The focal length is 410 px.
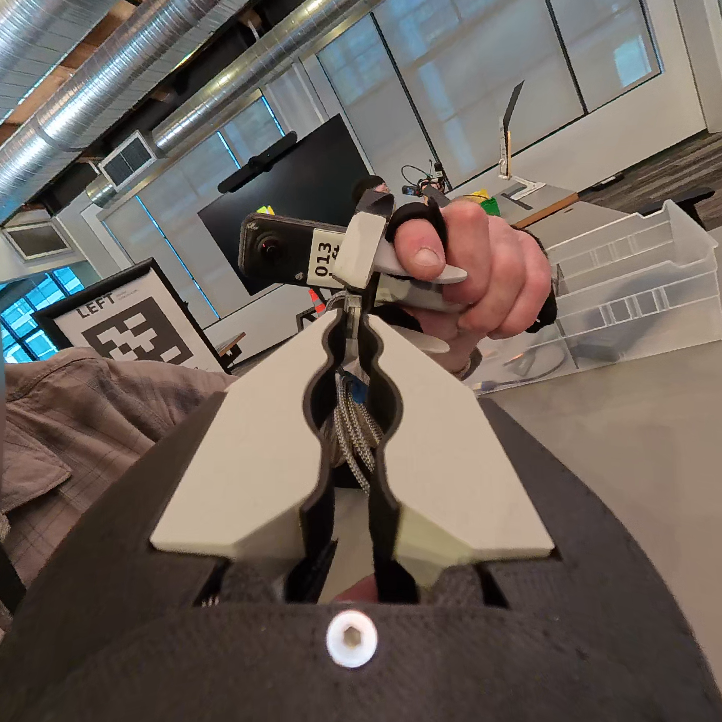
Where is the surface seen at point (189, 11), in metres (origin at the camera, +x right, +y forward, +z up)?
(-1.196, 2.805, 2.422)

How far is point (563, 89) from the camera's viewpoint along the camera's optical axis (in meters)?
4.314

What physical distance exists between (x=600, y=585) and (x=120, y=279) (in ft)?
3.100

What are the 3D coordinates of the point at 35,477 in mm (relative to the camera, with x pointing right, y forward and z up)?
(-252, 314, -90)

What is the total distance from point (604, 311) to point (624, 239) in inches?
8.12

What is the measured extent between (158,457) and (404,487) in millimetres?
46

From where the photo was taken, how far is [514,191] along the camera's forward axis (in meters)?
2.544

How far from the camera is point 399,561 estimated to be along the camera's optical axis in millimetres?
75

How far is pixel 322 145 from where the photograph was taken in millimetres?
3528

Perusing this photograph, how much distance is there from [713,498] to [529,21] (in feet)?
17.470

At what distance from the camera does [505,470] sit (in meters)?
0.078

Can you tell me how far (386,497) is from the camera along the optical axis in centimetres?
7.2

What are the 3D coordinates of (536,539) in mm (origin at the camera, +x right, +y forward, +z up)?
(28, 66, -28)

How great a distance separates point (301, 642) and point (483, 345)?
572 mm

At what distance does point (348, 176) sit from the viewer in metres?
3.601

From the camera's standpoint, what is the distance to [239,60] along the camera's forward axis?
3957mm

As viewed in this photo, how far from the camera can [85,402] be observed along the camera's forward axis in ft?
1.201

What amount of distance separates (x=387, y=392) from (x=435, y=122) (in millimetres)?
5215
